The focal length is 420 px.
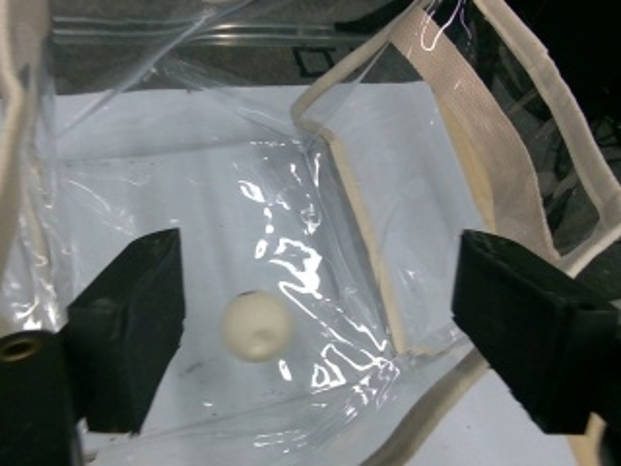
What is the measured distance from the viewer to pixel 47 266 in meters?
0.273

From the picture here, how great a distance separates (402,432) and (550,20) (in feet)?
5.023

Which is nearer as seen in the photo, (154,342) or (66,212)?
(154,342)

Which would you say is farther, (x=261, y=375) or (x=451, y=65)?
(x=261, y=375)

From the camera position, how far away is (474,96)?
0.865 feet

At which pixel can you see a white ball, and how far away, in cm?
[257, 327], 30.3 cm

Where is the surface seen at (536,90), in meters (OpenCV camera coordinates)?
(0.118, -0.075, 0.227)

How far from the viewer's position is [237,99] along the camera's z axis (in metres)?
0.362

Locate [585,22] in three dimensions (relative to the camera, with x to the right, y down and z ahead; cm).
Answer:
(77.8, -60.0, 124.4)

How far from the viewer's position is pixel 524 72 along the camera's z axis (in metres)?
0.234

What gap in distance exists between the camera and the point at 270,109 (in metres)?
0.369

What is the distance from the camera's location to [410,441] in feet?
0.326

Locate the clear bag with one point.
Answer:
[340,195]

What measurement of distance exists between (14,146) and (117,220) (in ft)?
0.710

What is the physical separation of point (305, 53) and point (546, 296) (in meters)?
1.373

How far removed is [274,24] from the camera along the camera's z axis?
1.320 meters

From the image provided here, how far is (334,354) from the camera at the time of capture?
316mm

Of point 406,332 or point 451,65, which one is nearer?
point 451,65

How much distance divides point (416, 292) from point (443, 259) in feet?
0.146
